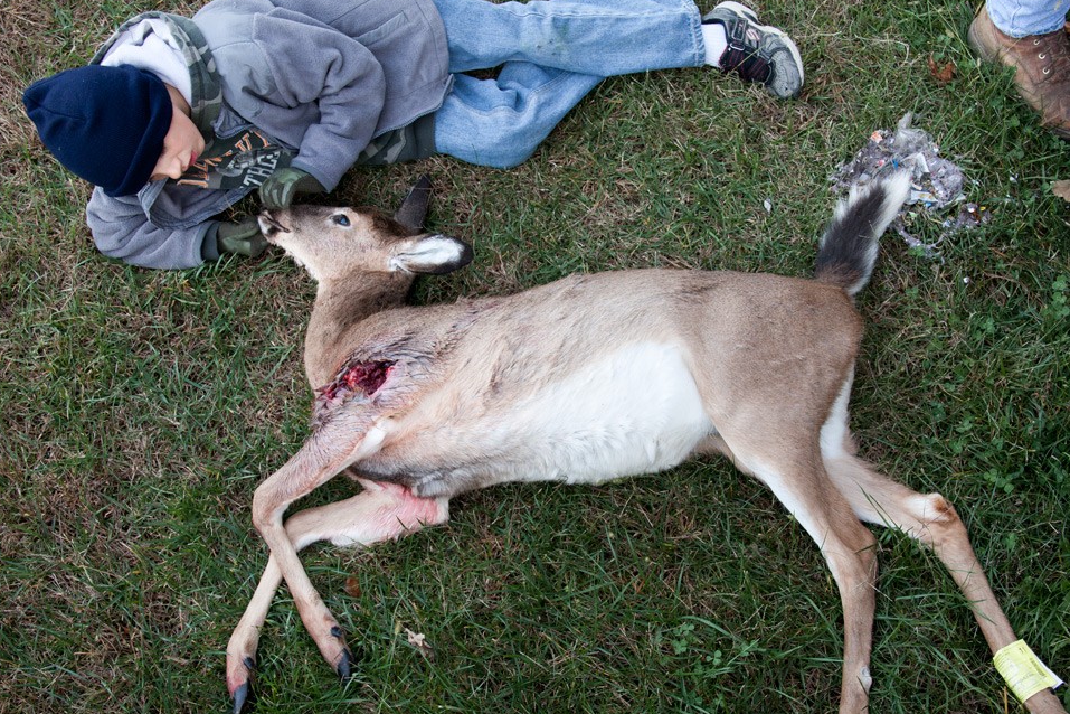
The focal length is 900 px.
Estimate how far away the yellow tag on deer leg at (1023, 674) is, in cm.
322.5
